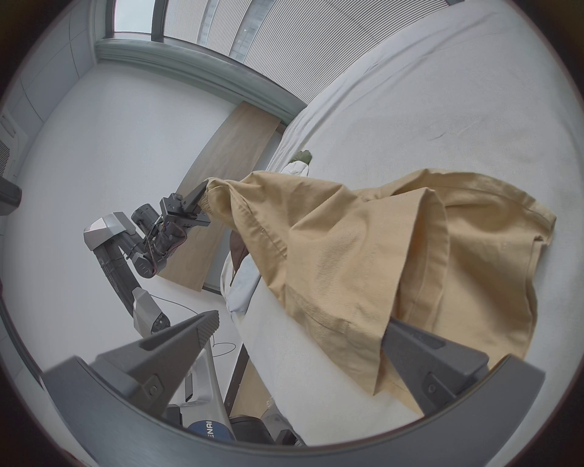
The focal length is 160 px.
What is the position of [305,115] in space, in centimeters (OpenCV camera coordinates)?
(8.8, -76.8, 86.0)

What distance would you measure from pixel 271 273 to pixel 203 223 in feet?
0.68

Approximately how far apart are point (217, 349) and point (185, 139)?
157.6cm

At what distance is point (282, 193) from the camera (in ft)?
0.81

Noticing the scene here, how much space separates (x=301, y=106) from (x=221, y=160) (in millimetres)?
767

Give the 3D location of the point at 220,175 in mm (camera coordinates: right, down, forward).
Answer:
(-487, -404, 977)

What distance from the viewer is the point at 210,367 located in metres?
0.29

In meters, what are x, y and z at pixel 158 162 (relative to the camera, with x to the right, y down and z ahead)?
(-0.923, -0.497, 0.819)

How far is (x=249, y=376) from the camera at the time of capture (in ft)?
3.11

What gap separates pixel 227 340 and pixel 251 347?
916 mm

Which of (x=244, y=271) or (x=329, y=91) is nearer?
(x=244, y=271)

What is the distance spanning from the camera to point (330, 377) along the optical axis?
14.5cm

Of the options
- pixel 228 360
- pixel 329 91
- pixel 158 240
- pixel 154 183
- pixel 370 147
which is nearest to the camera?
pixel 370 147

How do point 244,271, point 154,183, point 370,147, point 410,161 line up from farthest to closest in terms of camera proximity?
point 154,183
point 244,271
point 370,147
point 410,161

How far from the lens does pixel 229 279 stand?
77.7 centimetres

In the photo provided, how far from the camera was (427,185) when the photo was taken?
0.12 m

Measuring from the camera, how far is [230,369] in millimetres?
957

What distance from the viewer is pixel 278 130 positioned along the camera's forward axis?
4.145ft

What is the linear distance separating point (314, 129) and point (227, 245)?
0.82 m

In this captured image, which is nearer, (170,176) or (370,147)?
(370,147)

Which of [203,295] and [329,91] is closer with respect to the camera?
[329,91]

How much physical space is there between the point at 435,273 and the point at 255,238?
0.22 meters

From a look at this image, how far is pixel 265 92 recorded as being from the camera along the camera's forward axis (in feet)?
3.13
